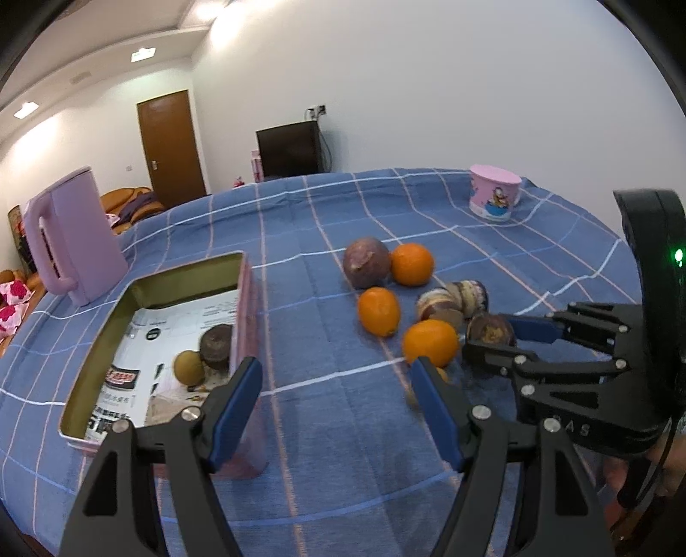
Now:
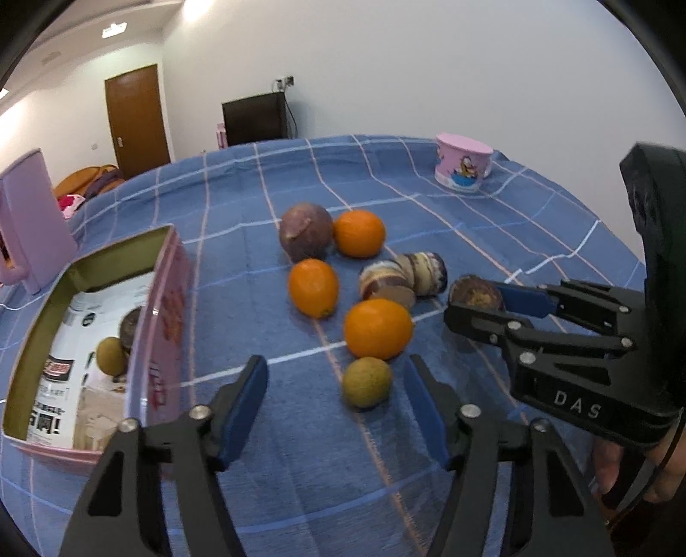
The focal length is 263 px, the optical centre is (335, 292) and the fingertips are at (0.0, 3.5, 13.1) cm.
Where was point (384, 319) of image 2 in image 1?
[436, 337]
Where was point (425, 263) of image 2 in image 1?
[470, 290]
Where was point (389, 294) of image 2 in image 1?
[443, 317]
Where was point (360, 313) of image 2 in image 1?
[416, 332]
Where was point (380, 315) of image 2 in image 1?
[433, 334]
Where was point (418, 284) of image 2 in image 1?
[465, 307]
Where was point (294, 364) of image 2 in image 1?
[366, 375]
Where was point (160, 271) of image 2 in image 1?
[241, 292]
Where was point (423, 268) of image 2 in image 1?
[469, 293]
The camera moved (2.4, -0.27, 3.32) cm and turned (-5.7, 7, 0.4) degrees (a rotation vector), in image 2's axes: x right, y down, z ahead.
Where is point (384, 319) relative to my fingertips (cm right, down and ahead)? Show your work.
In image 1: (436, 337)
Lens distortion: too large to triangulate
Depth ≈ 13.8 cm
Right of the camera = (x - centre x) * depth / focal length = (384 - 335) * 13.8 / 263 = 2.6 cm
Down from the camera = (y - centre y) * depth / focal length = (319 - 292) * 13.8 / 263 = 1.4 cm
Offset = (right, down, depth) - fingertips = (2.6, 1.4, 13.8) - (0.0, 3.5, 13.1) = (2.6, -2.1, 0.7) cm
Between the fingers? no
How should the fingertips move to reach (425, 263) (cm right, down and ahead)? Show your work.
In image 1: (470, 290)
Lens distortion: small
Corrected for the turn = (470, 290) rotated by (5.7, -7, -0.4) degrees = (432, 264)
Disparity in x = 432 - 425 = 7 px, too small to triangulate
Depth ≈ 17.4 cm
Right of the camera ≈ 6.2 cm
Down from the camera ≈ -2.0 cm
Offset = (right, down, depth) - fingertips = (6.2, -2.0, 17.4) - (0.0, 3.5, 13.1) = (6.2, -5.5, 4.3) cm
Between the fingers? no
